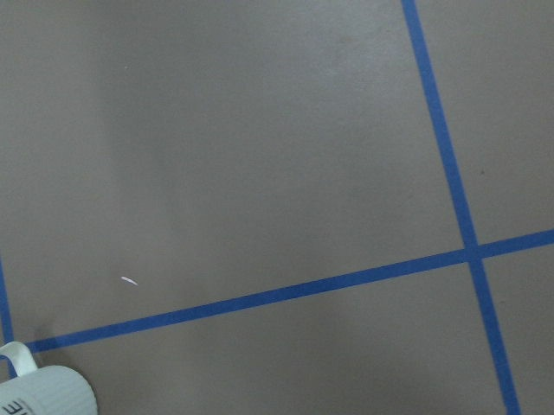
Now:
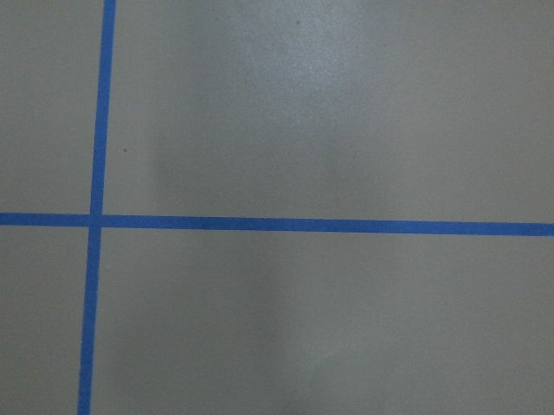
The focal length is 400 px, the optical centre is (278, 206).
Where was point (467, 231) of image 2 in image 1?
out of view
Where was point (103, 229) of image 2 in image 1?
[484, 260]
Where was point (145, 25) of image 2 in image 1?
[461, 39]
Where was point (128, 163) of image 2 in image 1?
[490, 185]
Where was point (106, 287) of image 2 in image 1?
[508, 320]
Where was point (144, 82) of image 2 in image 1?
[480, 97]
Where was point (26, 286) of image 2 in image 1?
[419, 338]
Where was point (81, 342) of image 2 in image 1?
[498, 384]
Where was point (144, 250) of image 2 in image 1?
[537, 272]
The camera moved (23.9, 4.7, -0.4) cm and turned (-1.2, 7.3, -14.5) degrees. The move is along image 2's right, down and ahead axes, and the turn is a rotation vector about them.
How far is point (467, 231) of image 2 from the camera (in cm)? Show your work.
Match in image 1: out of view, so can't triangulate
Depth by eye ≈ 31.5 cm
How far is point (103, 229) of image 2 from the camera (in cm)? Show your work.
Match in image 1: (484, 260)
Lens distortion: small
Without the rotation = (484, 260) rotated by (1.2, -7.3, 14.5) degrees = (406, 290)
Parallax in x = 406 - 103 = 303 px
Pixels from centre = 406 - 278 = 128 px
Depth = (focal length · move right - pixels from centre · move ahead) / parallax = (400 · 23.9 - 128 · (-0.4)) / 303 = (9560 - (-51.2)) / 303 = 9611.2 / 303 = 31.7 cm
